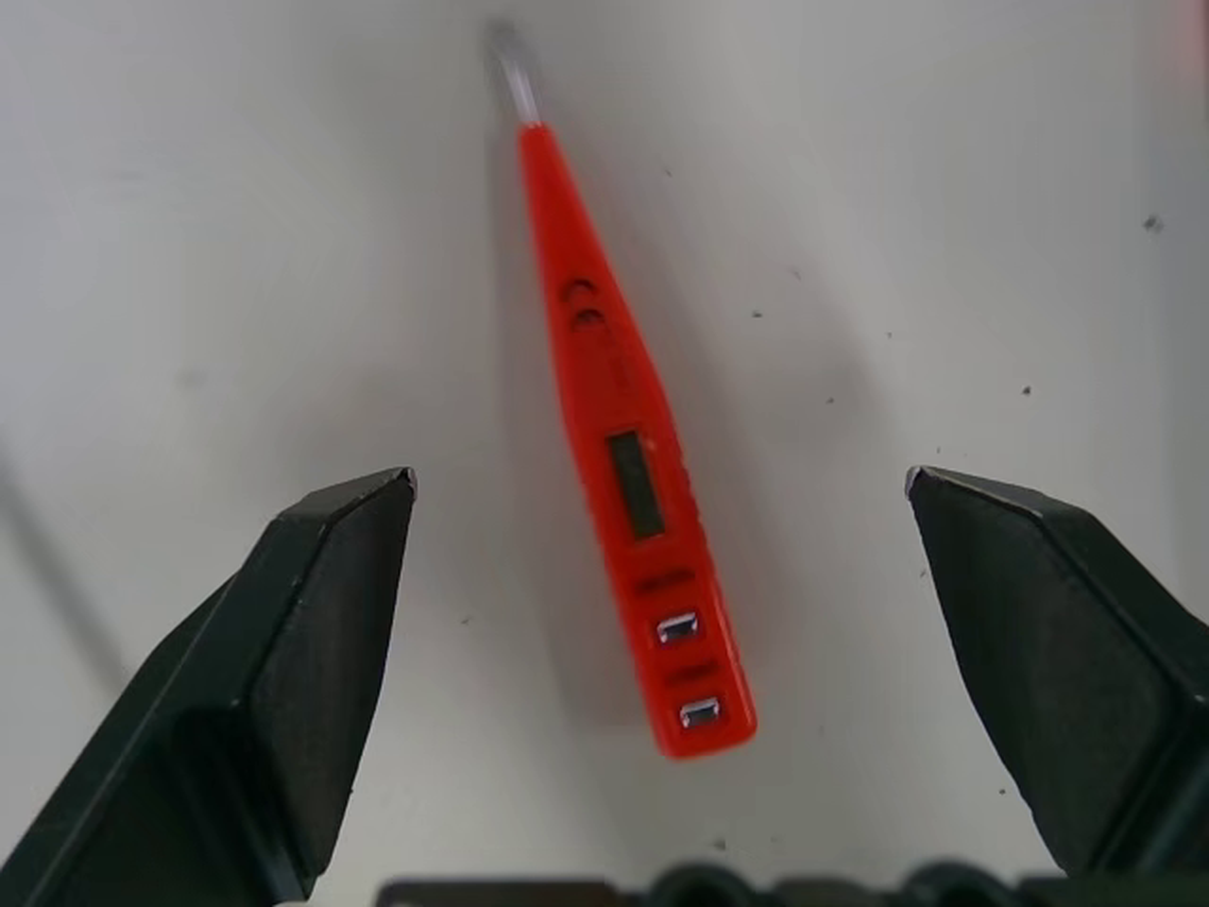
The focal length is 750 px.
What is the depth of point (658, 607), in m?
0.117
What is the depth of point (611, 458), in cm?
11.6
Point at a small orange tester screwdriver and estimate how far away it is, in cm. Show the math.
Pixel: (611, 392)
Opposite edges: (561, 401), (656, 373)
Apparent size = sqrt((656 - 561)^2 + (401 - 373)^2) = 99 px
Real size: about 1.5 cm
Depth = focal length * real size / apparent size = 750 * 1.5 / 99 = 11.4 cm
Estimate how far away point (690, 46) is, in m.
0.118
